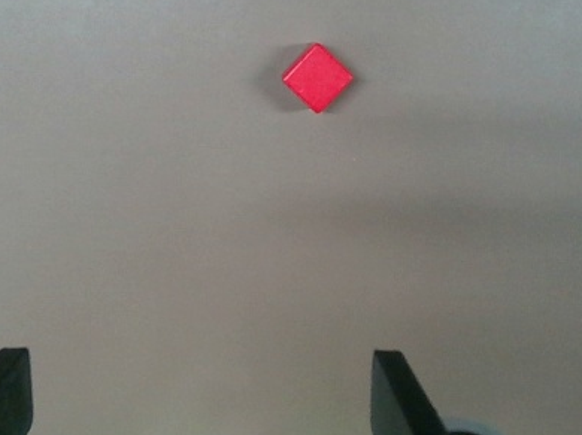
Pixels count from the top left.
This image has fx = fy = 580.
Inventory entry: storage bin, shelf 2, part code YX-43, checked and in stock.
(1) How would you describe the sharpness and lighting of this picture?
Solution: It is slightly soft and grainy, with dim, uneven lighting and soft shadows.
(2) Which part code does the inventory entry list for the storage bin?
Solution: YX-43
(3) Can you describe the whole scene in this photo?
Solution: A single red block sits on a plain, greyish-brown surface, turned so that it looks like a diamond. Two dark gripper fingers reach in from the bottom edge, and part of a pale rounded object shows near the bottom right corner. The rest of the surface is empty.
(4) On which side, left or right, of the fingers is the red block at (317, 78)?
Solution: Right
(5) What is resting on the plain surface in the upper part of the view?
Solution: A red block is resting on it.
